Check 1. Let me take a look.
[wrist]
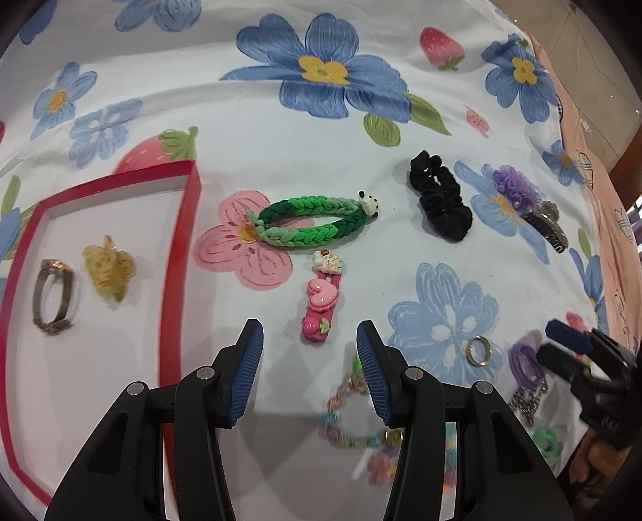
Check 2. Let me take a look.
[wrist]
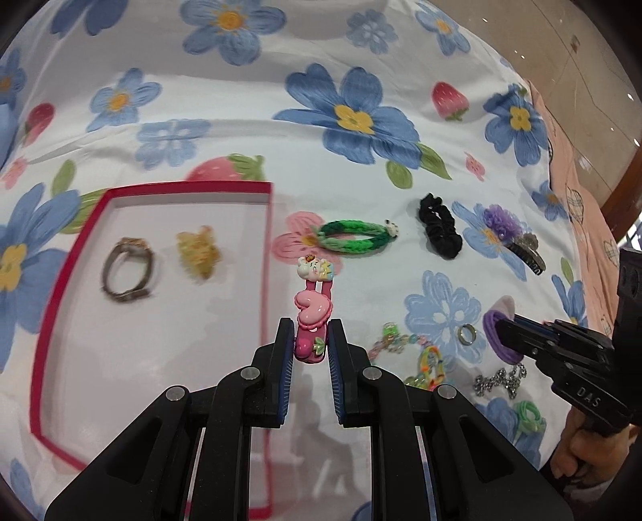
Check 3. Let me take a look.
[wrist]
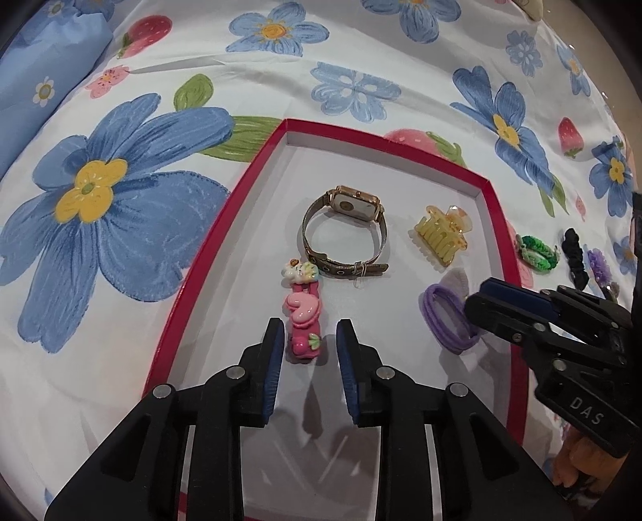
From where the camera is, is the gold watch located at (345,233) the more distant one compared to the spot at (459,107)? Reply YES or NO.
NO.
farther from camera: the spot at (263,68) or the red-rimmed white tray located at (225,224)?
spot at (263,68)
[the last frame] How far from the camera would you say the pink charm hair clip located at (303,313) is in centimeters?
12.8
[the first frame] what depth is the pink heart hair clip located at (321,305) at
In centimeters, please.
14.1
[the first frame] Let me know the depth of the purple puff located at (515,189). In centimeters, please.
23.5
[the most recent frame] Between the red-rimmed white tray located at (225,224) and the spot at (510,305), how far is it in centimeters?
17.0
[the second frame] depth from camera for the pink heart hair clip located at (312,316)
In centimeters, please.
11.9
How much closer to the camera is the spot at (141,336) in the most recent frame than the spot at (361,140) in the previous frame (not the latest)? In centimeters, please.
24.1
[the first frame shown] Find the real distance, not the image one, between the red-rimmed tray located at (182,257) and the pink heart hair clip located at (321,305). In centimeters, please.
9.1
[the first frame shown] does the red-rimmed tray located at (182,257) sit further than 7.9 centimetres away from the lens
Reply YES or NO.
YES.
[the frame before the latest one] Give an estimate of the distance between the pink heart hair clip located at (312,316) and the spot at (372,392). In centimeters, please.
5.4
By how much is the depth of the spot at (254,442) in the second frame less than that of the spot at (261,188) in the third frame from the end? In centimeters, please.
5.1
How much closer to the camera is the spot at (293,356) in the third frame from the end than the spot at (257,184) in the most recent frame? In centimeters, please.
3.9
